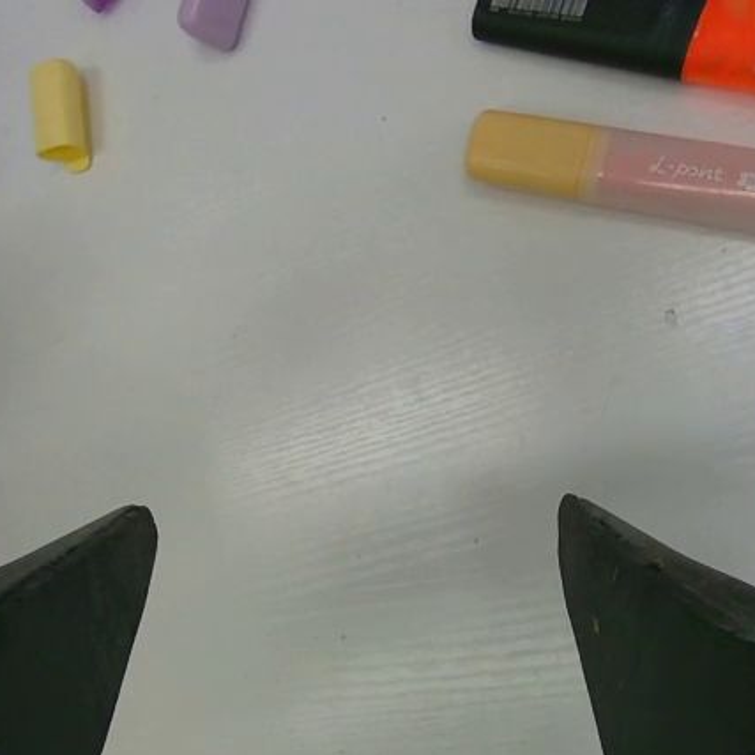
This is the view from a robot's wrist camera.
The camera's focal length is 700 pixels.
<question>Let me know the depth of the orange cap at (750, 45). [m]</question>
<answer>About 0.200 metres</answer>
<question>need width of the yellow cap at (518, 151)
[m]</question>
<answer>About 0.023 metres</answer>
<question>How big is the yellow cap at (518, 151) along its longest side in m?</question>
<answer>About 0.039 metres</answer>
